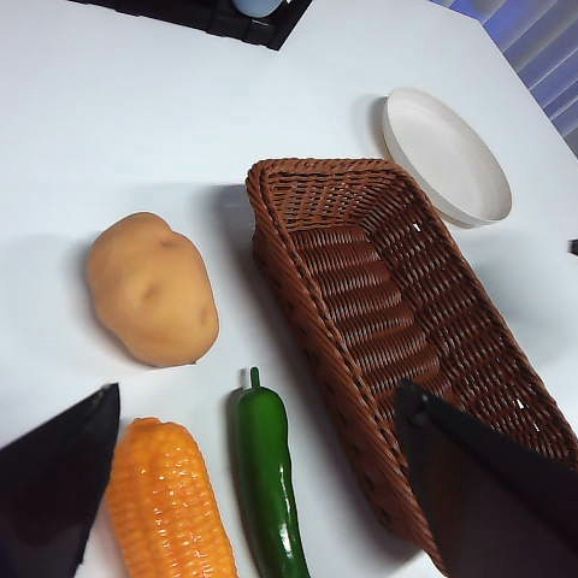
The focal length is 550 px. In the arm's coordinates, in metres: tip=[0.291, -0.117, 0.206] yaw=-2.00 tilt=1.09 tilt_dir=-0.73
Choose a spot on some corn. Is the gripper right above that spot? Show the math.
Corn: at (159, 499)
Spot straight below the gripper: (66, 554)
Gap right in the image ≈ 0.026 m
Gap up in the image ≈ 0.016 m
Image right, in the arm's axes = (cos(yaw), sin(yaw)) = (cos(-2.00), sin(-2.00)) = (-0.416, -0.909)
Image up, in the arm's axes = (-sin(yaw), cos(yaw)) = (0.909, -0.416)
Move = gap right × image right + gap up × image up = 0.026 × (-0.416, -0.909) + 0.016 × (0.909, -0.416) = (0.004, -0.030) m
New position = tip + move = (0.291, -0.117) + (0.004, -0.030) = (0.295, -0.147) m
Distance to move = √(0.004² + (-0.030)²) = 0.030 m
Lined up (within 0.02 m)? 0.030 ≥ 0.02, so no
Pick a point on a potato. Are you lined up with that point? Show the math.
Potato: at (146, 271)
Spot straight below the gripper: (66, 554)
Gap right in the image ≈ -0.001 m
Gap up in the image ≈ 0.126 m
Image right, in the arm's axes = (cos(yaw), sin(yaw)) = (cos(-2.00), sin(-2.00)) = (-0.416, -0.909)
Image up, in the arm's axes = (-sin(yaw), cos(yaw)) = (0.909, -0.416)
Move = gap right × image right + gap up × image up = -0.001 × (-0.416, -0.909) + 0.126 × (0.909, -0.416) = (0.115, -0.052) m
New position = tip + move = (0.291, -0.117) + (0.115, -0.052) = (0.406, -0.169) m
Distance to move = √(0.115² + (-0.052)²) = 0.126 m
Lined up (within 0.02 m)? 0.126 ≥ 0.02, so no
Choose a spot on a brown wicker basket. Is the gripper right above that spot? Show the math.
Brown wicker basket: at (384, 301)
Spot straight below the gripper: (66, 554)
Gap right in the image ≈ 0.215 m
Gap up in the image ≈ 0.211 m
Image right, in the arm's axes = (cos(yaw), sin(yaw)) = (cos(-2.00), sin(-2.00)) = (-0.416, -0.909)
Image up, in the arm's axes = (-sin(yaw), cos(yaw)) = (0.909, -0.416)
Move = gap right × image right + gap up × image up = 0.215 × (-0.416, -0.909) + 0.211 × (0.909, -0.416) = (0.102, -0.283) m
New position = tip + move = (0.291, -0.117) + (0.102, -0.283) = (0.393, -0.400) m
Distance to move = √(0.102² + (-0.283)²) = 0.301 m
Lined up (within 0.02 m)? 0.301 ≥ 0.02, so no
